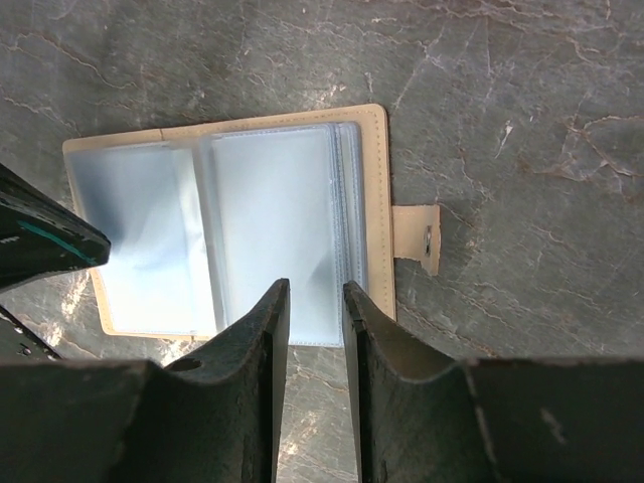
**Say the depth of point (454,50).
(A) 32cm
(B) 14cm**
(B)

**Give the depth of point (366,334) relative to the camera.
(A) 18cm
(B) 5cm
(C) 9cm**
(C)

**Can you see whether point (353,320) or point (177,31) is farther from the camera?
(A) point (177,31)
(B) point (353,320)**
(A)

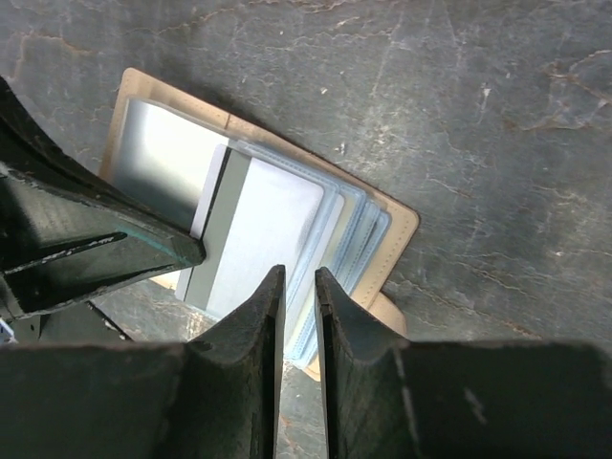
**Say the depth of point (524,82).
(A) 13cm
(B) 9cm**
(A)

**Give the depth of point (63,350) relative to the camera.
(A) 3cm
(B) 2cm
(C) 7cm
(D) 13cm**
(A)

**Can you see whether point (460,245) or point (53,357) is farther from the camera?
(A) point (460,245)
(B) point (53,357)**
(A)

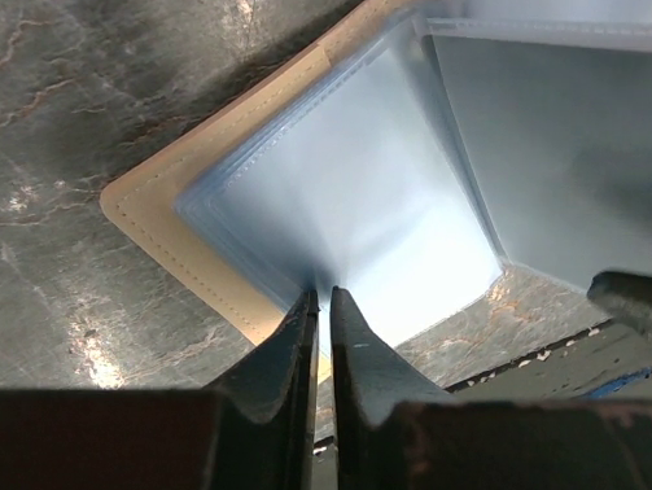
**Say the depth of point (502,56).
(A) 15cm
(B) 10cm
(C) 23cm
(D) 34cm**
(B)

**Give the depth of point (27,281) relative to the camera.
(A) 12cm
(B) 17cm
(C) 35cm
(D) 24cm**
(A)

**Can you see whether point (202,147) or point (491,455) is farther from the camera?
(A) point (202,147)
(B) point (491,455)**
(A)

